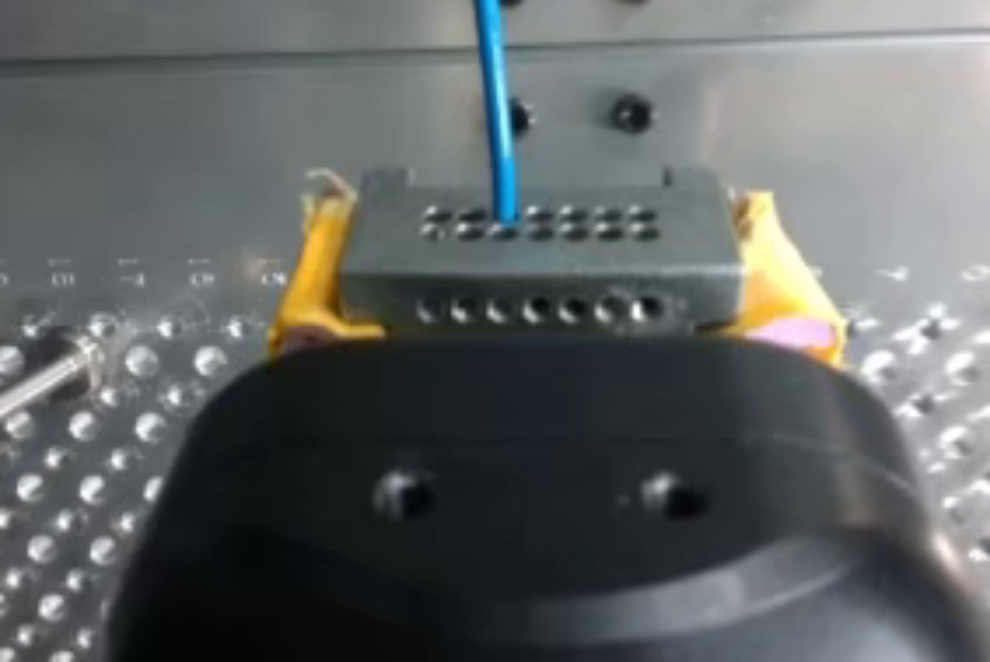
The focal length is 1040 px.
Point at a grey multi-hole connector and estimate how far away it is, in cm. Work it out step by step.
Pixel: (613, 260)
Opposite edges: (348, 250), (736, 250)
Size in the image = 736 - 348 = 388 px
True size ≈ 4.2 cm
Depth = focal length · true size / size in the image = 1040 · 4.2 / 388 = 11.3 cm
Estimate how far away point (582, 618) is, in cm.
6.4
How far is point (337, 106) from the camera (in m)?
0.266
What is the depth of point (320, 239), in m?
0.125
